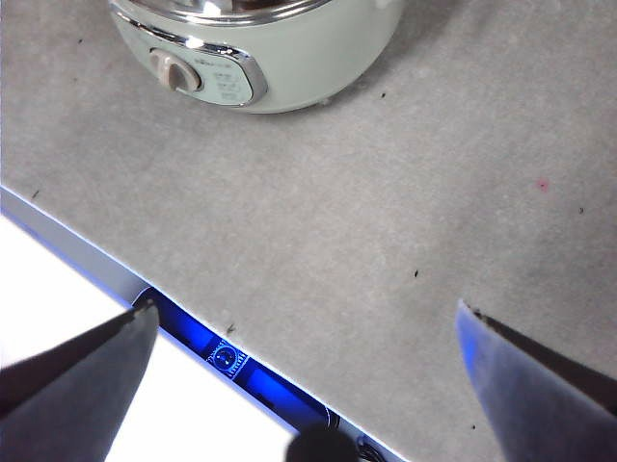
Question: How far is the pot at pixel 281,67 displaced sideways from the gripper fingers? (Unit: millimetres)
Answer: left 26 mm

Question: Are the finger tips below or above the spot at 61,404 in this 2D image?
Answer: above

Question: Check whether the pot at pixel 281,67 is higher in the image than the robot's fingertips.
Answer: yes

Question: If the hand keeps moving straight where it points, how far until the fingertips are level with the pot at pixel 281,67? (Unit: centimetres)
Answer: roughly 23.4 cm

